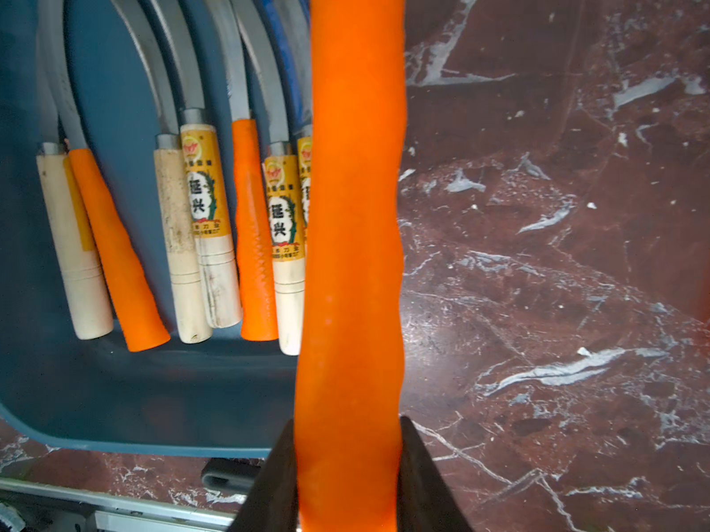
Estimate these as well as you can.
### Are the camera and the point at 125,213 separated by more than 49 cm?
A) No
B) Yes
A

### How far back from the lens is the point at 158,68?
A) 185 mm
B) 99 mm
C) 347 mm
A

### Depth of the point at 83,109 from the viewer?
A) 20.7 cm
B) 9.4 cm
A

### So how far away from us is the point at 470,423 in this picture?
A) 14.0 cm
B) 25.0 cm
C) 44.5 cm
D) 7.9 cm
B

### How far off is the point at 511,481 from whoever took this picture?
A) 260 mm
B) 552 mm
A

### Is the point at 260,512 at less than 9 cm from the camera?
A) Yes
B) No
A

